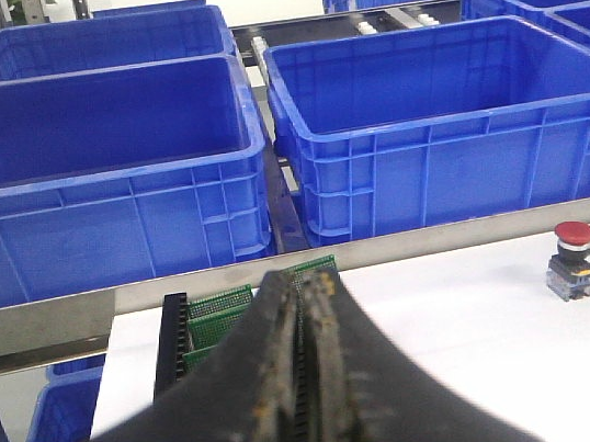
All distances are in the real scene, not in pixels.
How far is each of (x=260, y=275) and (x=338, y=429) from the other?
0.576 m

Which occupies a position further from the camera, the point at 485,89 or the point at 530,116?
the point at 485,89

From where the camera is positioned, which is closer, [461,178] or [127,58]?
[461,178]

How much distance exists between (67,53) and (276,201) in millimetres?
598

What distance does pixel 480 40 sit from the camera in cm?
85.7

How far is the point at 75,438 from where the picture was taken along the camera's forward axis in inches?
42.31

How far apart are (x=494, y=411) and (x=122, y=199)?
401 mm

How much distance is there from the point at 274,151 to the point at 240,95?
0.186 m

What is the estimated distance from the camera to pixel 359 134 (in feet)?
1.865

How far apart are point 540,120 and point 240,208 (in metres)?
0.355

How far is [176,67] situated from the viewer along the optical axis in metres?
0.788

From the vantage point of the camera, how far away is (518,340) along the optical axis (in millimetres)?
527

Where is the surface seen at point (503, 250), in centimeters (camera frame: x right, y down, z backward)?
(25.3, 3.5, -65.9)

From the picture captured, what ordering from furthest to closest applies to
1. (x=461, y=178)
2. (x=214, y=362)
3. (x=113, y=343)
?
1. (x=461, y=178)
2. (x=113, y=343)
3. (x=214, y=362)

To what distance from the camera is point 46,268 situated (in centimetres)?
59.8

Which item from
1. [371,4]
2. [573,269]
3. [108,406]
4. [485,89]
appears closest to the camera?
[108,406]

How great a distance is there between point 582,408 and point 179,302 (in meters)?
0.347

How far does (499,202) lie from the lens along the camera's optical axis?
2.212 ft

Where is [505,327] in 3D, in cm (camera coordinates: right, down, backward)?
(20.8, 10.5, -54.4)

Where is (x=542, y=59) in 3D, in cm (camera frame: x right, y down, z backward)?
(37.1, -24.2, -79.7)

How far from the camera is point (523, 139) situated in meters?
0.622

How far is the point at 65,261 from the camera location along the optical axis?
1.960 ft

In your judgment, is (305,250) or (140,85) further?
(140,85)
